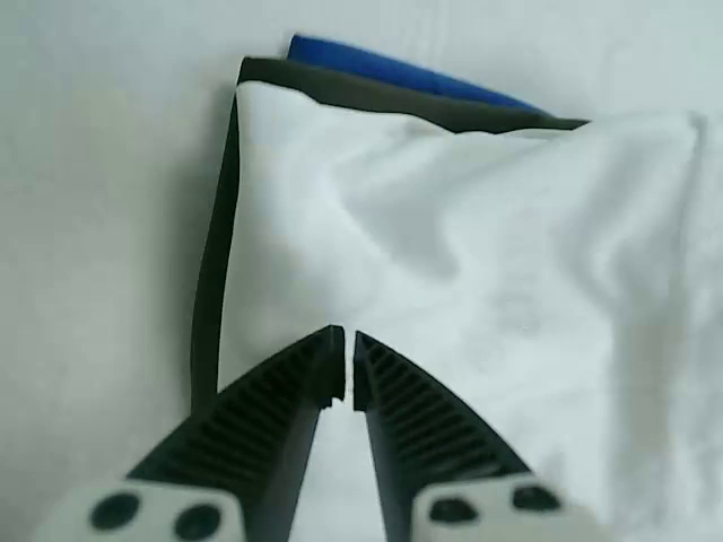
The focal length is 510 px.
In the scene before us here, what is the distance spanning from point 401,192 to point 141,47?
0.11 m

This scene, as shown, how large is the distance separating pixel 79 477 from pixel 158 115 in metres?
0.14

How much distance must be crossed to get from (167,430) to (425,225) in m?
0.12

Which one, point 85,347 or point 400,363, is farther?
point 85,347

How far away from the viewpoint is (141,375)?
19.4 centimetres

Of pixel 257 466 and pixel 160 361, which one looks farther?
pixel 160 361

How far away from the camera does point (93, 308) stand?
7.50 inches

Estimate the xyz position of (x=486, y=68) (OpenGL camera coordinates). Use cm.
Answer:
(4.9, 8.8, -22.0)

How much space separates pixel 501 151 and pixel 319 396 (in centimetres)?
12.2

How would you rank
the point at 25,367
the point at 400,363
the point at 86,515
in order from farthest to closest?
the point at 25,367 → the point at 400,363 → the point at 86,515

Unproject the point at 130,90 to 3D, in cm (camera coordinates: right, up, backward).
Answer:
(-9.2, 6.8, -19.4)

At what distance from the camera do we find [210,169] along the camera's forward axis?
0.20 metres

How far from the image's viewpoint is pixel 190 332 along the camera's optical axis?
0.646 feet

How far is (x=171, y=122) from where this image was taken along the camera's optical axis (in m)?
0.20

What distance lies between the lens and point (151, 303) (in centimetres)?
19.4

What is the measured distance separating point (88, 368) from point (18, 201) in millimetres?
66

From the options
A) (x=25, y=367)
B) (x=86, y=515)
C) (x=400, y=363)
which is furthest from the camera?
(x=25, y=367)

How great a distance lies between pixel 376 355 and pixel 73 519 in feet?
0.23

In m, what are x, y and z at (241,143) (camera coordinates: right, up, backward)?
(-0.043, 0.041, -0.166)

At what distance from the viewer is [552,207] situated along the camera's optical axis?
0.20m

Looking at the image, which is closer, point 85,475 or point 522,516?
point 522,516

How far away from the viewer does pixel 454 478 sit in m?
0.08

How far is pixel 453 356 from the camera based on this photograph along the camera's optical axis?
19.2cm
